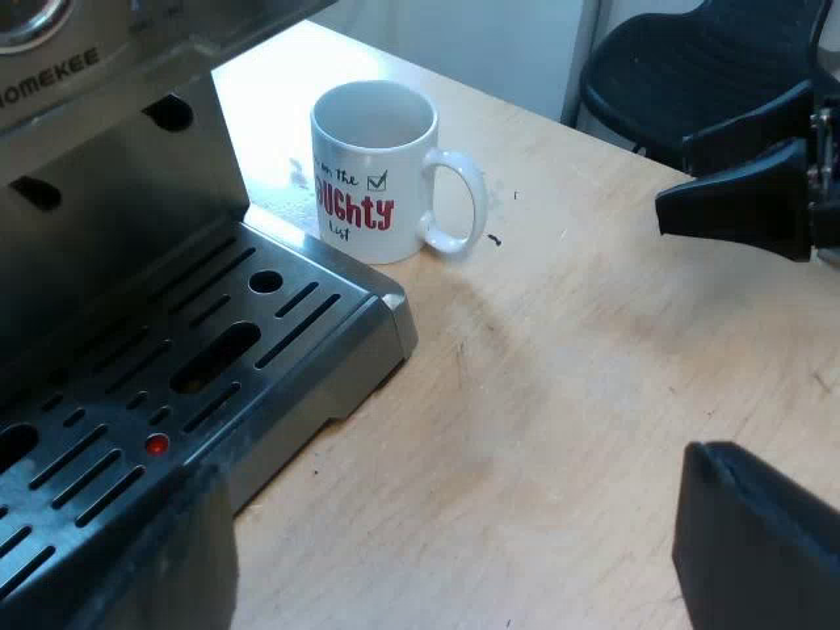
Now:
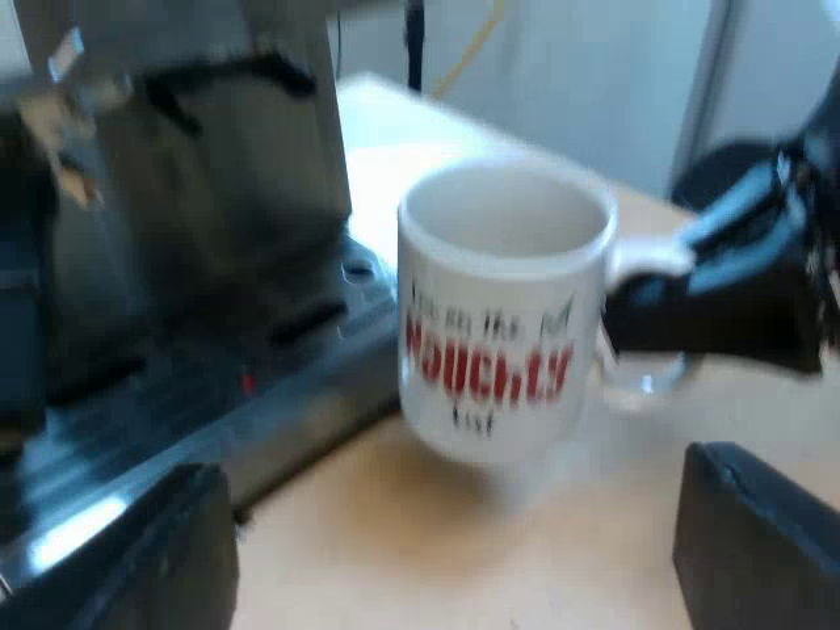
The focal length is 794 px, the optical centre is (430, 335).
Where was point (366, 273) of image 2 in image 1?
[273, 281]
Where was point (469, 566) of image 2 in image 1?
[424, 609]
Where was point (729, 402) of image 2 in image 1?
[666, 370]
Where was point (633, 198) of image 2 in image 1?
[549, 125]
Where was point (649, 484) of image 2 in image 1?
[596, 482]
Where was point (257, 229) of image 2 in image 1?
[140, 243]
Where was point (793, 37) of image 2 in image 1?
out of view
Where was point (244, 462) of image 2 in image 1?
hidden
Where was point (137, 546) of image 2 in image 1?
on the gripper
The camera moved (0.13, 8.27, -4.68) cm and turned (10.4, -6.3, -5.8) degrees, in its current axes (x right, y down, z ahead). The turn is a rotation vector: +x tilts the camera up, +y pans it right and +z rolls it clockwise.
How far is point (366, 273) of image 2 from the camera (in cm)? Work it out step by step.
Same point in image 1: (273, 281)
Lens distortion: small
Corrected for the turn = (273, 281) rotated by (-10.4, 6.3, 5.8) degrees = (361, 414)
Disparity in y = 414 - 273 = 141 px
Pixels from centre = 414 - 335 = 79 px
Depth = (focal length * move down - pixels from centre * move ahead) / disparity = (794 * 8.27 - 79 * (-4.68)) / 141 = (6566.38 - (-369.72)) / 141 = 6936.1 / 141 = 49.2 cm
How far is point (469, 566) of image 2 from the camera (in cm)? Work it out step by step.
Same point in image 1: (424, 609)
Lens distortion: small
Corrected for the turn = (424, 609) rotated by (-10.4, 6.3, 5.8) degrees = (477, 787)
Disparity in y = 787 - 566 = 221 px
Pixels from centre = 787 - 335 = 452 px
Depth = (focal length * move down - pixels from centre * move ahead) / disparity = (794 * 8.27 - 452 * (-4.68)) / 221 = (6566.38 - (-2115.36)) / 221 = 8681.74 / 221 = 39.3 cm
